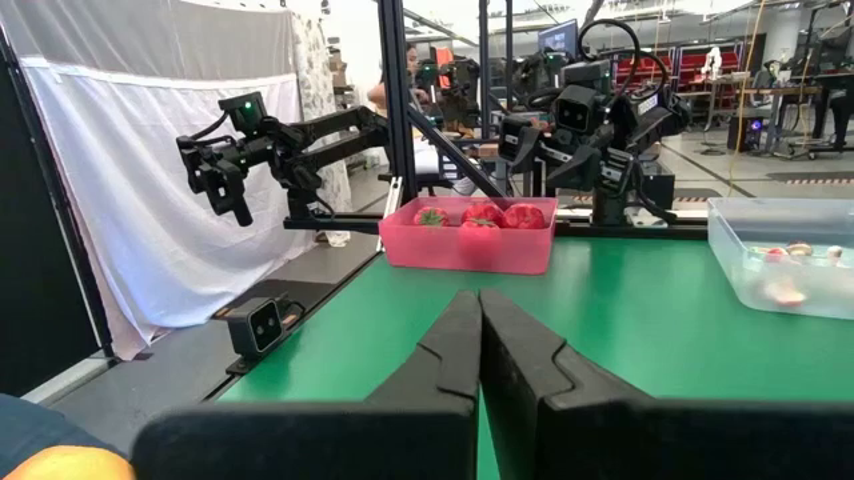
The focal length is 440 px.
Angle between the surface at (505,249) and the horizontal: 87°
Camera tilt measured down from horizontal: 18°
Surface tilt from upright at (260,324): 5°
